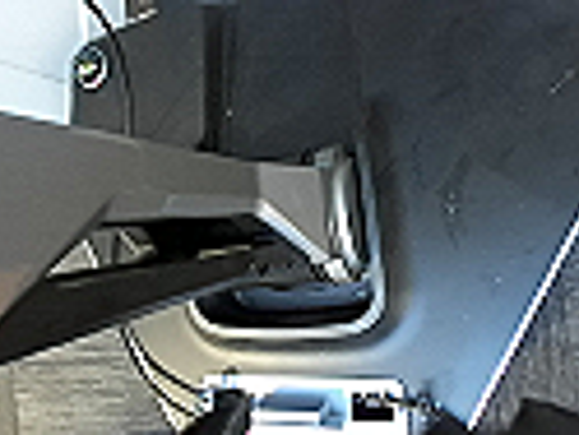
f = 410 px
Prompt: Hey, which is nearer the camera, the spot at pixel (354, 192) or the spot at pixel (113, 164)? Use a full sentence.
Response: In this photo, of the spot at pixel (354, 192) and the spot at pixel (113, 164), the one closer to the camera is the spot at pixel (113, 164).

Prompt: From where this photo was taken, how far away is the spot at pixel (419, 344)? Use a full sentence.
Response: The range from the camera to the spot at pixel (419, 344) is 37.1 centimeters.

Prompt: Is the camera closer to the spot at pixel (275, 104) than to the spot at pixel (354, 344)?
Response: No.

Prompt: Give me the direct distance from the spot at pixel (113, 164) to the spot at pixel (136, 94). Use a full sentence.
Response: The direct distance between the spot at pixel (113, 164) and the spot at pixel (136, 94) works out to 43.8 centimeters.

